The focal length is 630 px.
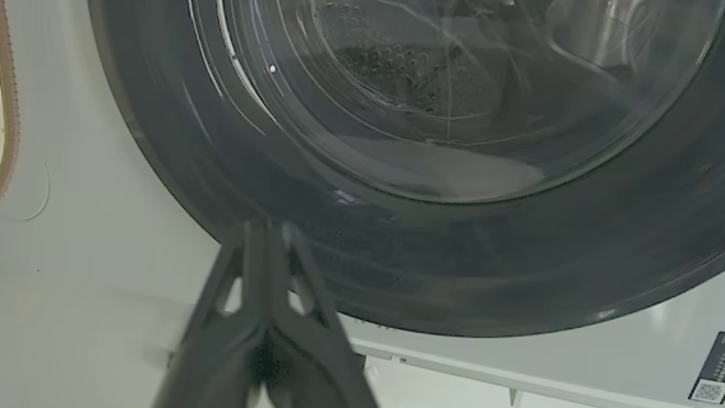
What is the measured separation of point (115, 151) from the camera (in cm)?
47.3

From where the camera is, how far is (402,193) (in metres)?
0.476

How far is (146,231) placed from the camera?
19.84 inches

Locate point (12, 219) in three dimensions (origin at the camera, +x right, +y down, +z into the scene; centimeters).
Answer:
(-30.7, 1.7, 51.1)

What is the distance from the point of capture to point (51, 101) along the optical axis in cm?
45.6

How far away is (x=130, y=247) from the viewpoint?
51.2 cm

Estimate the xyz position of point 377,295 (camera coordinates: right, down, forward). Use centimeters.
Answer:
(0.9, 6.7, 47.3)

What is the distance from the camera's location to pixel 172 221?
0.498m

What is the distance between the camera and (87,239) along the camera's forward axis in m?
0.513

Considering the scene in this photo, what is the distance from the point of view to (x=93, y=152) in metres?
0.474

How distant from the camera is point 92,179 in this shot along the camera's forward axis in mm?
485
